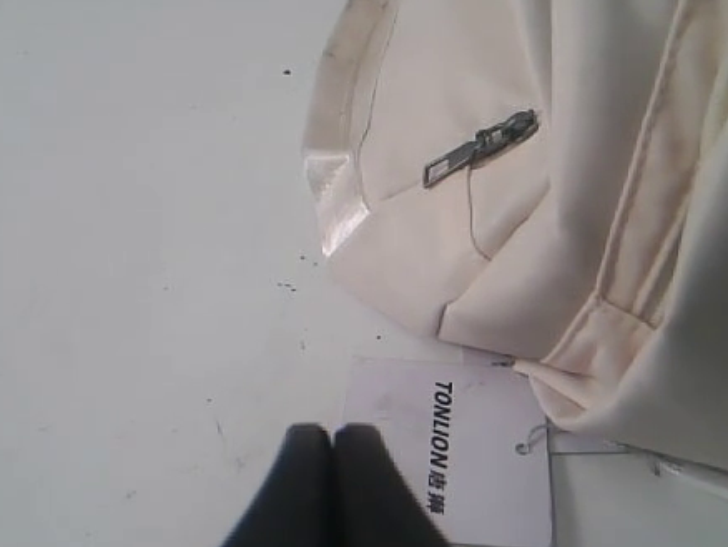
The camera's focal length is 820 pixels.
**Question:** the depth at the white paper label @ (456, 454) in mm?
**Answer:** Roughly 243 mm

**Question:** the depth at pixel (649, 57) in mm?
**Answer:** Roughly 170 mm

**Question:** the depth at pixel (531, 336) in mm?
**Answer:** Roughly 224 mm

